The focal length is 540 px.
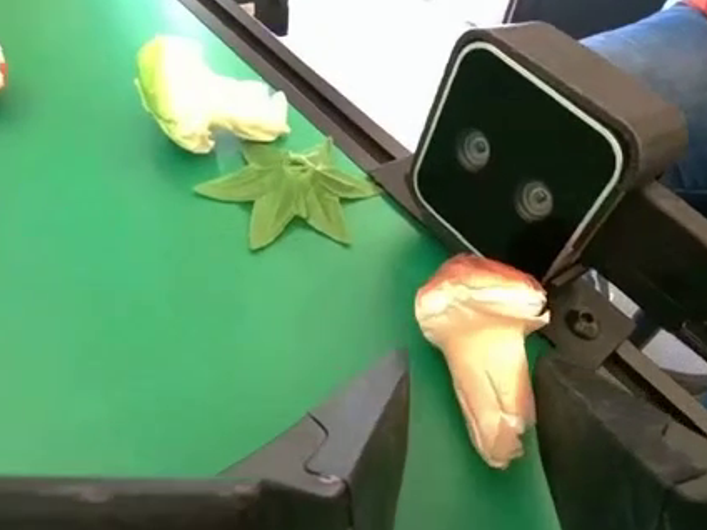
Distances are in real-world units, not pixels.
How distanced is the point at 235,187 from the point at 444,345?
0.07 m

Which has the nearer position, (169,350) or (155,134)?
(169,350)

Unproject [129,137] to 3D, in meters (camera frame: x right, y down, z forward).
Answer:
(-0.059, -0.034, 0.154)

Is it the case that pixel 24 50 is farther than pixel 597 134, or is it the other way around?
pixel 24 50

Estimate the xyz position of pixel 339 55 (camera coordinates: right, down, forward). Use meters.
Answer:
(-0.040, -0.676, 1.777)

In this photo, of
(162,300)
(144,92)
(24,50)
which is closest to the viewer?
(162,300)

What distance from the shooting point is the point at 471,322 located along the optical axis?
0.10 meters

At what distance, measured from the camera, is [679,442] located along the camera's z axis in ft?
0.20

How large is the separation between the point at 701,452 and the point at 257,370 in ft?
0.27

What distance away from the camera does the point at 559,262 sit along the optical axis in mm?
109

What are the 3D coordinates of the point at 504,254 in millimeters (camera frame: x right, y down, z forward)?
(34, -2, 120)

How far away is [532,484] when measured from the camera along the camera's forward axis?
0.10 metres

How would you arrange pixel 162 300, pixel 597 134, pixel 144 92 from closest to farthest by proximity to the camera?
pixel 597 134
pixel 162 300
pixel 144 92

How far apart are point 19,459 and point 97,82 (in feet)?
0.37

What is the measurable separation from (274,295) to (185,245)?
2.4 centimetres

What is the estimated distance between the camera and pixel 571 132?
0.10 meters

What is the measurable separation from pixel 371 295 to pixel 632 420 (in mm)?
71

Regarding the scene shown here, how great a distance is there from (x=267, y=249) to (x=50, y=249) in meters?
0.04

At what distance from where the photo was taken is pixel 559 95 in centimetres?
9.8

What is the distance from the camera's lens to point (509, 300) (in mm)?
101

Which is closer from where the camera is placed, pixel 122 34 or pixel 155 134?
pixel 155 134

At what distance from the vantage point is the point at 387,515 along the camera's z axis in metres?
0.08

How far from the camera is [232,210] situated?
140 millimetres
